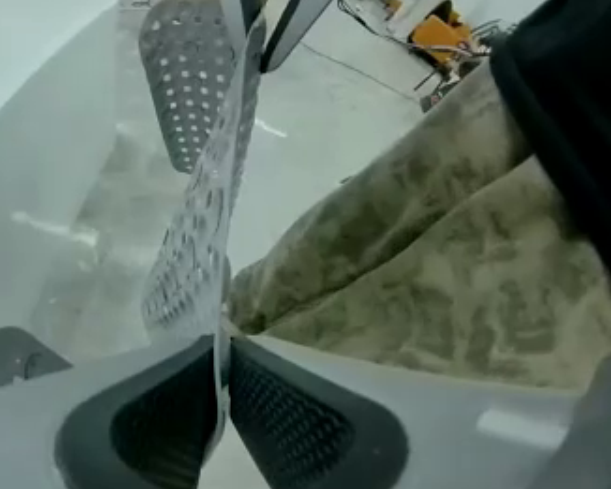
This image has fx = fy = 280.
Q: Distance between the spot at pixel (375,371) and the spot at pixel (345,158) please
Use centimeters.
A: approximately 138.0 centimeters
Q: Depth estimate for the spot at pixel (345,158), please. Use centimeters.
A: approximately 137.7 centimeters
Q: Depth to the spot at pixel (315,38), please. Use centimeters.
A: approximately 182.5 centimeters
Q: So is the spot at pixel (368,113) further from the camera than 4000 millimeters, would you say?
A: no
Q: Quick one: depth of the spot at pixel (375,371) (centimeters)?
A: approximately 8.7 centimeters
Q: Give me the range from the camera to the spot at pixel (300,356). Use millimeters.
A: approximately 96 millimeters
